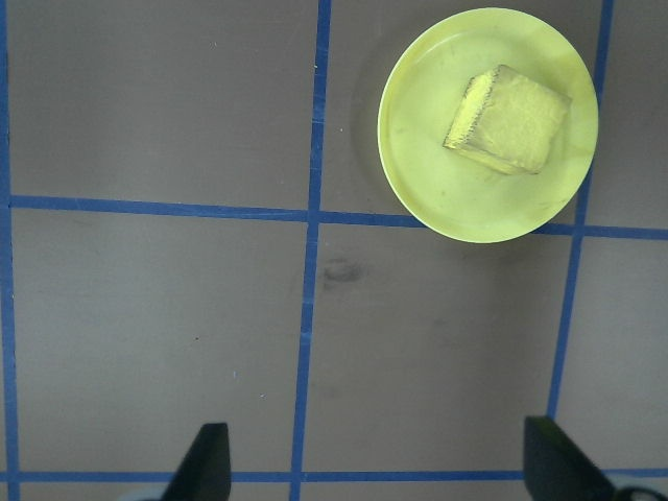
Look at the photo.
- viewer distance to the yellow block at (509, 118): 343 mm
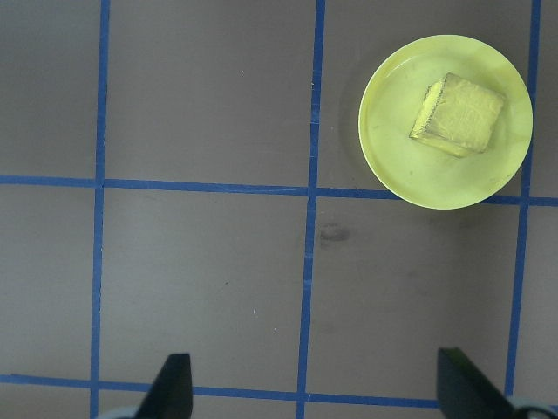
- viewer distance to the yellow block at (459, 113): 383 mm
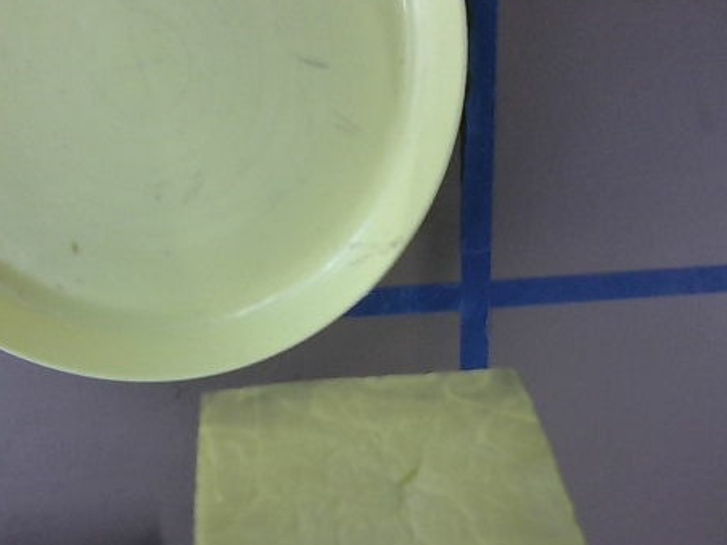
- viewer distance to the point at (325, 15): 217 mm
